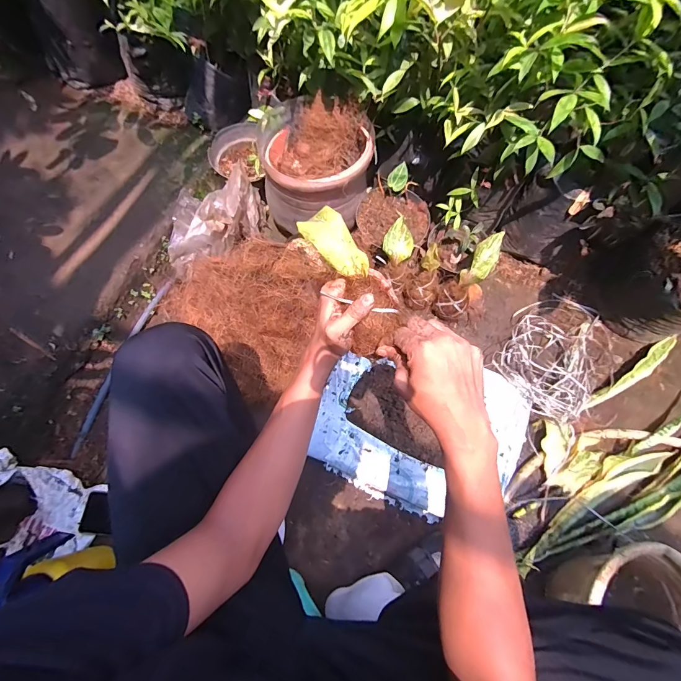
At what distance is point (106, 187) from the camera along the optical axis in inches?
35.83

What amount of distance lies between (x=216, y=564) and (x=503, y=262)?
3.005 feet

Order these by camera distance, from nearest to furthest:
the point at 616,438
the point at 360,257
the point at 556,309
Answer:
1. the point at 360,257
2. the point at 616,438
3. the point at 556,309

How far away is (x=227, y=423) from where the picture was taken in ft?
1.339

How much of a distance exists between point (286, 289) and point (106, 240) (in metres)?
0.505

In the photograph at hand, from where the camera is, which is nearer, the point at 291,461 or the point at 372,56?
the point at 291,461

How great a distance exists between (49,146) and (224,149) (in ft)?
1.572

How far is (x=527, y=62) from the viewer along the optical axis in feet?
1.676

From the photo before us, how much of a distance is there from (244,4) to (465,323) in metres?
0.874

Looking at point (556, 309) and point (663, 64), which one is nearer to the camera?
point (663, 64)

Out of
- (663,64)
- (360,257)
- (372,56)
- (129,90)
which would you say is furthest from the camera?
(129,90)

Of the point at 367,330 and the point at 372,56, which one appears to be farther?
the point at 372,56

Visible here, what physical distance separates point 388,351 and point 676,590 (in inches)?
24.81

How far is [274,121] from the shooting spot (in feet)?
2.578

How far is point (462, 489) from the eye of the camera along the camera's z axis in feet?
1.053

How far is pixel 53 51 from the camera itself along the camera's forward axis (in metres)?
0.947

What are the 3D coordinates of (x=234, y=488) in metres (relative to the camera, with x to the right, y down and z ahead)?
(-0.122, 0.170, 0.401)

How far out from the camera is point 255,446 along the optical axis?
16.73 inches

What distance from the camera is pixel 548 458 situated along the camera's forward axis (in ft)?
2.388

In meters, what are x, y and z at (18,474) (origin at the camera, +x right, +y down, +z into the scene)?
(-0.644, 0.269, 0.697)

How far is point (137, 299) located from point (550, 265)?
3.511 feet

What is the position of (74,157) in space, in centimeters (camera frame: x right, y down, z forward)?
(-70.9, -48.8, 92.6)

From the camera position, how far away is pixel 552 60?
0.511 metres
